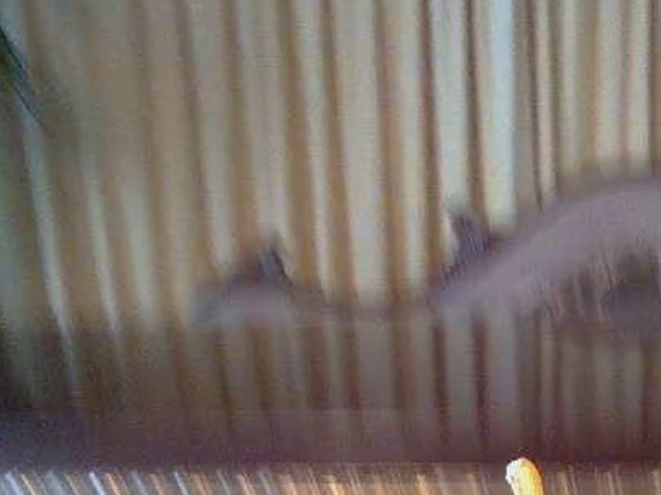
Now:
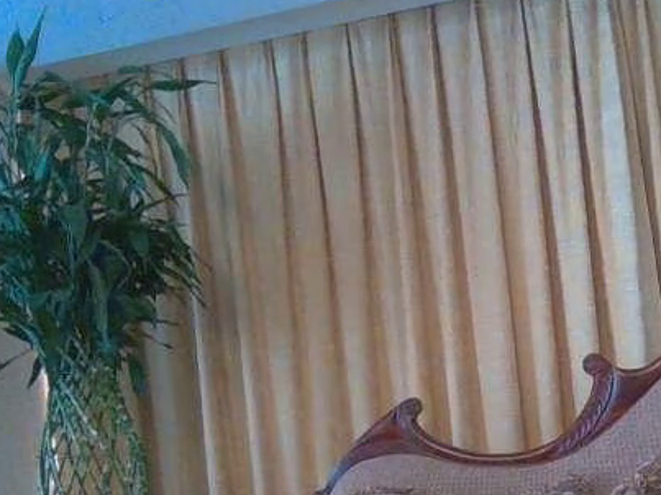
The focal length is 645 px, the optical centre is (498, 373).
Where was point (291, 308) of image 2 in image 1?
[144, 131]
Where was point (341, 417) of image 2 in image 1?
[202, 251]
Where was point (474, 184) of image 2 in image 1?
[352, 13]
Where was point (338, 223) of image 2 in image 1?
[199, 39]
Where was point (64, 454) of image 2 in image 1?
out of view
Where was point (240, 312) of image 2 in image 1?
[84, 128]
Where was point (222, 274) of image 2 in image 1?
[59, 81]
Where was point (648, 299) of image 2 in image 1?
[520, 159]
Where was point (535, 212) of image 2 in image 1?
[415, 53]
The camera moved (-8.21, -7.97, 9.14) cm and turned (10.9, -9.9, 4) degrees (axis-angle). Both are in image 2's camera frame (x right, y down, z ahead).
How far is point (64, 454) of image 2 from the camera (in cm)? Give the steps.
Match in image 1: out of view, so can't triangulate
Depth ≈ 200.2 cm
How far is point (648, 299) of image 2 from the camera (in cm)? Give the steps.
Match in image 1: (520, 159)
Lens distortion: small
With the camera's turn undone = (520, 159) rotated by (-10.9, 9.9, -4) degrees = (620, 281)
Parallax in x = 620 − 648 = -28 px
Pixels from centre = 620 − 498 = 122 px
Depth = (focal length × move right − pixels from centre × move ahead) ÷ parallax = (645 × (-8.21) − 122 × 9.14) ÷ (-28) = (-5295.45 − 1115.08) ÷ (-28) = -6410.53 ÷ (-28) = 228.9 cm
